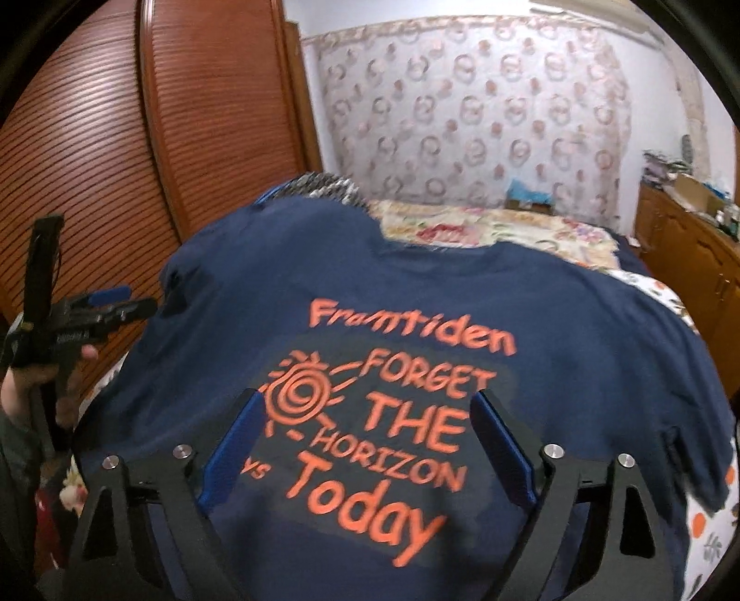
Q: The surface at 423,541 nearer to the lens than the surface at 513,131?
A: yep
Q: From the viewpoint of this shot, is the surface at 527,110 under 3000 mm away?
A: yep
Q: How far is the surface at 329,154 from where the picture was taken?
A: 1953 mm
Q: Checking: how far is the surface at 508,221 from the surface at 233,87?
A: 1227 mm
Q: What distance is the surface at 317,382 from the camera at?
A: 228 mm
